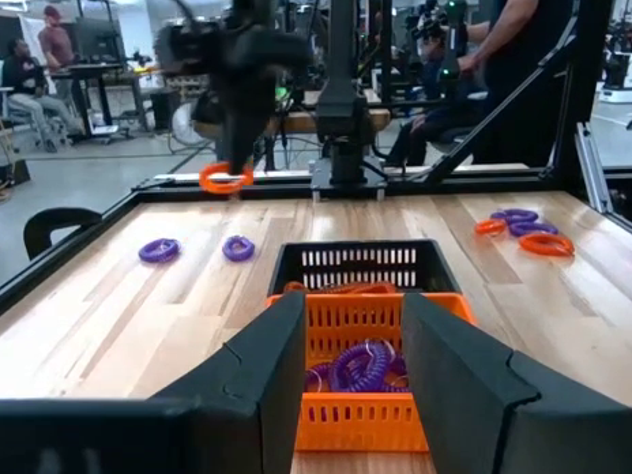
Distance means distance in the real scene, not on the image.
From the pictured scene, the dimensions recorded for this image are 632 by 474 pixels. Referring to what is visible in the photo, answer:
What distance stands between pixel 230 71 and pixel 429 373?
14.91 inches

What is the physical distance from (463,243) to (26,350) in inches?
19.77

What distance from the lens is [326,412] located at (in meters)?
0.265

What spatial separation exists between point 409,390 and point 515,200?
527 millimetres

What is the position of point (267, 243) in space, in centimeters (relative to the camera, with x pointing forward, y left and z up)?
(61.6, 6.7, -0.9)

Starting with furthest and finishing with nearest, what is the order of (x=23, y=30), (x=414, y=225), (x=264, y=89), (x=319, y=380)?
(x=23, y=30) > (x=414, y=225) > (x=264, y=89) > (x=319, y=380)

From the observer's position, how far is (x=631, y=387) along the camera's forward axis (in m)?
0.315

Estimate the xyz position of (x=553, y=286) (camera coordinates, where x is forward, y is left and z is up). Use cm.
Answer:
(46.0, -25.2, -5.3)

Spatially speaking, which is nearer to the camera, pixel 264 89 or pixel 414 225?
pixel 264 89

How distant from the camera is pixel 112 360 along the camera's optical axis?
37.6 centimetres

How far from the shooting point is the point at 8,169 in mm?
3690

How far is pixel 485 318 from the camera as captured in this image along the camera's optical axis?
412 mm

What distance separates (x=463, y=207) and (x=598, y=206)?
0.641 ft

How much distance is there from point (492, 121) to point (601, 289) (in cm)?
43.1

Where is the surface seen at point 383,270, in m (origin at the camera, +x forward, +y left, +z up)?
(0.460, -0.070, -0.035)

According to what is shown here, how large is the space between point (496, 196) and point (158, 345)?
600mm

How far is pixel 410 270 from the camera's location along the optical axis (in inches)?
17.95

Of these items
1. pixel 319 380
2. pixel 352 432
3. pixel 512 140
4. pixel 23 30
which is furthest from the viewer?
pixel 23 30

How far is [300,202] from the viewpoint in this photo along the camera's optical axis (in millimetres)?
780

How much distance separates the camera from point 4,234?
3052 millimetres

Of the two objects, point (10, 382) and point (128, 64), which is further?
point (128, 64)

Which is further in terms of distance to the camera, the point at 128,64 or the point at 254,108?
the point at 128,64

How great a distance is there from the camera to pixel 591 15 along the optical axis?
2.182 feet
